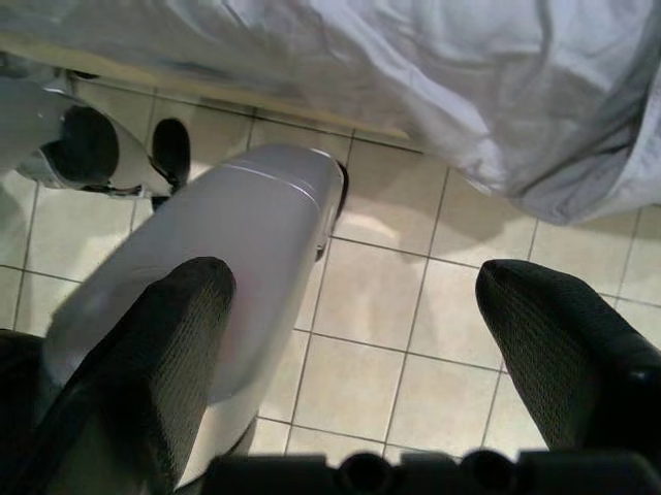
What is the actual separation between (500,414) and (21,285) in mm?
929

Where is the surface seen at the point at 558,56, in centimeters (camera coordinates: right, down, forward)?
(18.1, -15.2, 32.7)

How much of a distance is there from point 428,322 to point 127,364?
2.390 feet

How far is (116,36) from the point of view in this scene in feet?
1.267

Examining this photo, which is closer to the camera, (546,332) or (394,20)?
(546,332)

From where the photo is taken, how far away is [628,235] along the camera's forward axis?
717 millimetres

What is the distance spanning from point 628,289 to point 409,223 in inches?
15.72

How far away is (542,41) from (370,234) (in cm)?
44.9

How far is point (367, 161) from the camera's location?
718mm

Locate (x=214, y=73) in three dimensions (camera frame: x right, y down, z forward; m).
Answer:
(-0.123, -0.183, 0.435)

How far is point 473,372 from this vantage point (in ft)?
2.516

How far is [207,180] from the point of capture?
21.7cm

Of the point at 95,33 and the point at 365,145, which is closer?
the point at 95,33

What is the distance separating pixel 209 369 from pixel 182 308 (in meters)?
0.020

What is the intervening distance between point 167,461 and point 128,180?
509mm

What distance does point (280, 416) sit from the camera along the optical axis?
0.792 meters

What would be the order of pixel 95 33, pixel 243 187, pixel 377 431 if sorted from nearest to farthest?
pixel 243 187
pixel 95 33
pixel 377 431

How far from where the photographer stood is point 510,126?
1.326 ft

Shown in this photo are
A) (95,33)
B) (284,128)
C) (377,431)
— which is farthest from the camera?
(377,431)

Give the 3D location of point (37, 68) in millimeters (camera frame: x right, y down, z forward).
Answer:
(-457, -278, 639)

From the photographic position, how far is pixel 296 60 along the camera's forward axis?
359 mm

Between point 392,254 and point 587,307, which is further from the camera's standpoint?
point 392,254

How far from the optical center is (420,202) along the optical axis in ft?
2.370
